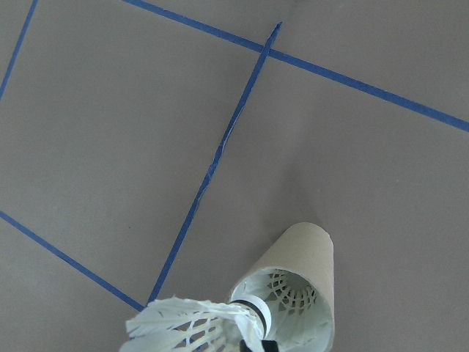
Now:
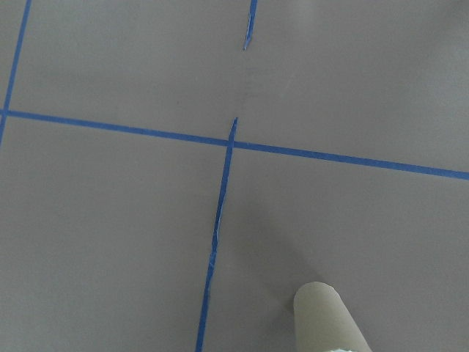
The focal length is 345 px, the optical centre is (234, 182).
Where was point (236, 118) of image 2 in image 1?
[280, 22]
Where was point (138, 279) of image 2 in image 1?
[135, 170]
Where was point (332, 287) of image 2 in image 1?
[327, 234]
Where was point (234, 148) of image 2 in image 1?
[268, 56]
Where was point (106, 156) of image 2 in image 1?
[134, 35]
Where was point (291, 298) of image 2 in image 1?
[280, 233]
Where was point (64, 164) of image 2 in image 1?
[92, 35]
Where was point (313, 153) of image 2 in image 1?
[355, 82]
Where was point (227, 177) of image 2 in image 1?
[251, 87]
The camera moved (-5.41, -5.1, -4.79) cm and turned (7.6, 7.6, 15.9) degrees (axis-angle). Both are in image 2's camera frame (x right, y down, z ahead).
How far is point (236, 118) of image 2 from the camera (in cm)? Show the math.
Match in image 1: (280, 22)
Lens distortion: small
Corrected for the turn = (280, 22) rotated by (-7.6, -7.6, -15.9) degrees = (196, 74)
Parallax in y = 74 - 118 = -44 px
Pixels from centre = 74 - 182 = -108 px
Depth = (focal length × move down - pixels from centre × move ahead) / parallax = (345 × (-5.1) - (-108) × (-4.79)) / (-44) = (-1759.5 - 517.32) / (-44) = -2276.82 / (-44) = 51.7 cm
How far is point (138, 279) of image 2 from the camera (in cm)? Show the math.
Match in image 1: (135, 170)
Lens distortion: small
Corrected for the turn = (135, 170) rotated by (-7.6, -7.6, -15.9) degrees = (90, 252)
Parallax in x = 90 - 138 = -48 px
Pixels from centre = 90 - 234 = -144 px
Depth = (focal length × move right - pixels from centre × move ahead) / parallax = (345 × (-5.41) - (-144) × (-4.79)) / (-48) = (-1866.45 - 689.76) / (-48) = -2556.21 / (-48) = 53.3 cm
